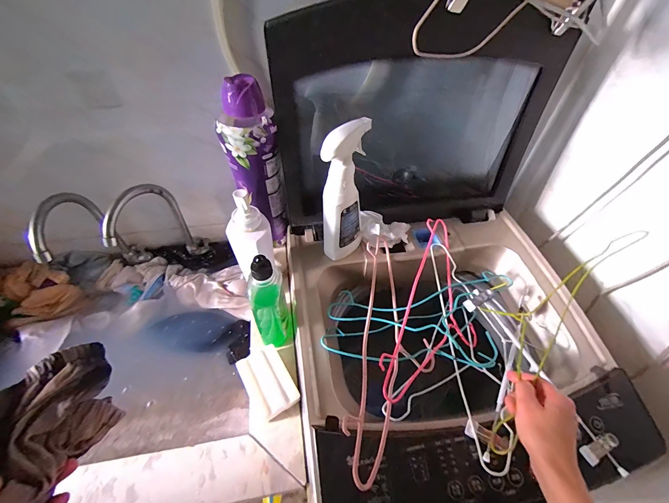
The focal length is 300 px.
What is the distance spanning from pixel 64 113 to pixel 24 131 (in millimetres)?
81

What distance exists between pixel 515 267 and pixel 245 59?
26.02 inches

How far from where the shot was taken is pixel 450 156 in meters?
0.725

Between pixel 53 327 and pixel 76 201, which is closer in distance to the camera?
pixel 76 201

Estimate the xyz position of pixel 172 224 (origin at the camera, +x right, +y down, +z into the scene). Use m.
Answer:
(-0.377, -0.063, 0.699)

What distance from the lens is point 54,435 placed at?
265 mm

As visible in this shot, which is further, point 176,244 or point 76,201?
point 176,244

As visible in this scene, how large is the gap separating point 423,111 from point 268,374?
606 mm

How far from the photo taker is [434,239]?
651 millimetres

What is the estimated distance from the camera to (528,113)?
0.591m

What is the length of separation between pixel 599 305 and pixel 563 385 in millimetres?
269

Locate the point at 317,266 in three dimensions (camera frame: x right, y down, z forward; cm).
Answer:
(-3.4, 3.0, 60.2)

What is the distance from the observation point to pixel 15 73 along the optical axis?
429mm

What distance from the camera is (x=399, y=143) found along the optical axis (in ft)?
2.253

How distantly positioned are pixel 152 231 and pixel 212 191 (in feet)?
1.119

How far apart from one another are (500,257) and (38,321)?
1.017 m

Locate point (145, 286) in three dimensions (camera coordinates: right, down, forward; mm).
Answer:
(-444, 82, 705)

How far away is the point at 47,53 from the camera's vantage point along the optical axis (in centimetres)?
46.9

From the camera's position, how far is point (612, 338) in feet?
2.067

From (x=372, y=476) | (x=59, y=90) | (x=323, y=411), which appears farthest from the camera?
(x=59, y=90)

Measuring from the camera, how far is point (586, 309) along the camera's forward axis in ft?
2.158

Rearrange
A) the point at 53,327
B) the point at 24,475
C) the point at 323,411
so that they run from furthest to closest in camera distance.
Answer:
1. the point at 53,327
2. the point at 323,411
3. the point at 24,475

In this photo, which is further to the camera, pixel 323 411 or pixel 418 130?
pixel 418 130
